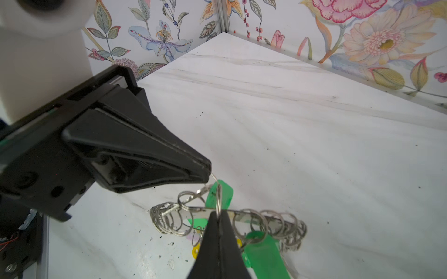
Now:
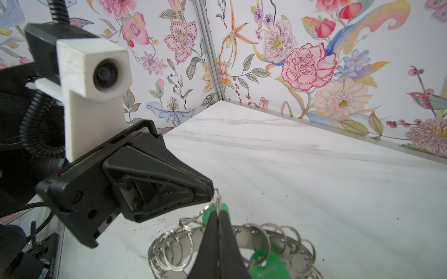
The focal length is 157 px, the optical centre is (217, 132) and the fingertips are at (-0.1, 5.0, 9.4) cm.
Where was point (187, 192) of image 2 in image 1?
[179, 171]
